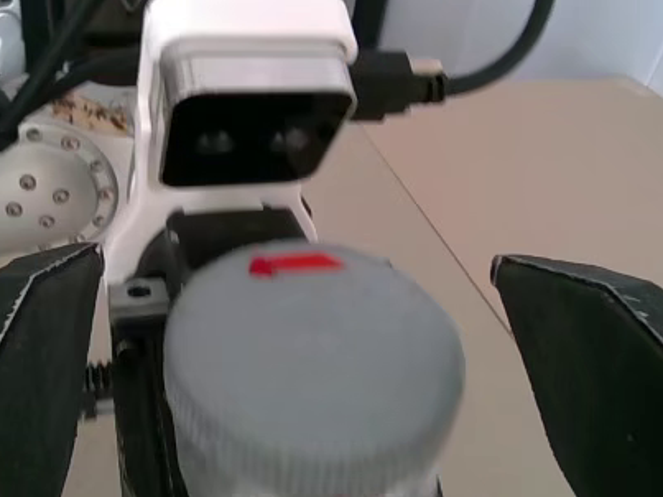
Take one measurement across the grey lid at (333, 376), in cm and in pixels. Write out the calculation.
Real size ~ 4.6 cm
Endpoints: (169, 324), (453, 414)
Size in the image = sqrt((453 - 169)**2 + (414 - 324)**2) = 298 px
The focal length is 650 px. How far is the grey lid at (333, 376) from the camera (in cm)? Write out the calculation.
Depth = focal length * real size / size in the image = 650 * 4.6 / 298 = 10.0 cm
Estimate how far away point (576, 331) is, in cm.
8.2
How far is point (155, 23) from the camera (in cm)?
13.9
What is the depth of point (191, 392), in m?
0.094
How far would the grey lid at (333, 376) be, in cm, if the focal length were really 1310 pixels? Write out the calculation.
Depth = focal length * real size / size in the image = 1310 * 4.6 / 298 = 20.2 cm
